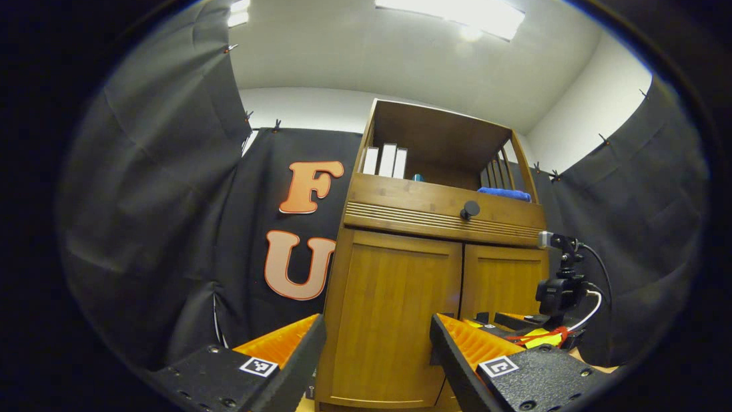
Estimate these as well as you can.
Q: Can you estimate how far the round dark knob at <469, 210> is from point <241, 242>? A rough figure will do. Tell me briefly.
A: The distance is about 95 cm.
Q: Give the pixel coordinates of the wooden shoe cabinet.
A: <422, 202>
